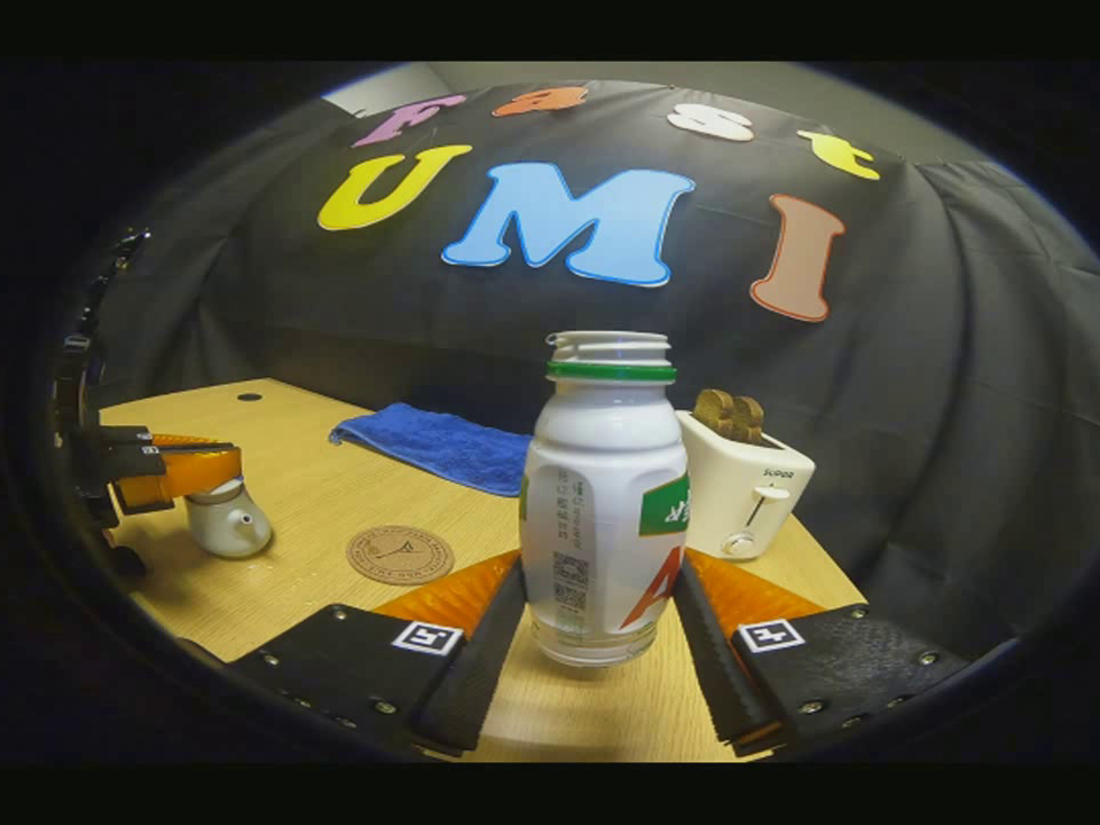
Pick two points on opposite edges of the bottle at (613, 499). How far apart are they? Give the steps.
Actual span: about 5.2 cm
Opposite edges: (520, 499), (689, 499)
Apparent span = 689 - 520 = 169 px
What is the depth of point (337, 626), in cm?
6.8
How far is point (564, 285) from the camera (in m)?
0.514
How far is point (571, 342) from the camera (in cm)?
10.6
